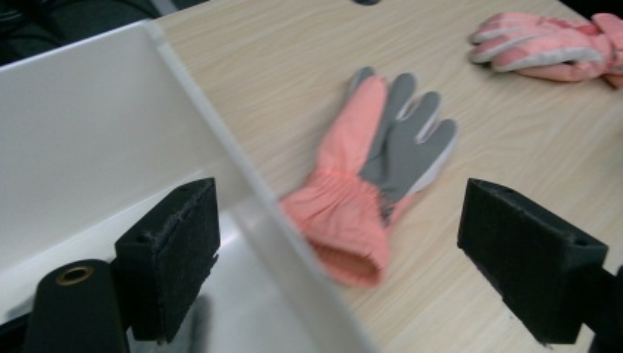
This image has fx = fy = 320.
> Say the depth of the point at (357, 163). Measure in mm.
Roughly 260 mm.
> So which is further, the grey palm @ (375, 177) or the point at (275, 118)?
The point at (275, 118).
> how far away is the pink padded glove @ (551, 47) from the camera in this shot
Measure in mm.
Roughly 339 mm.
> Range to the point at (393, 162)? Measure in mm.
Roughly 269 mm.
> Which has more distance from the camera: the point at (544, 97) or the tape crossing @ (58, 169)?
No tape crossing in this image.
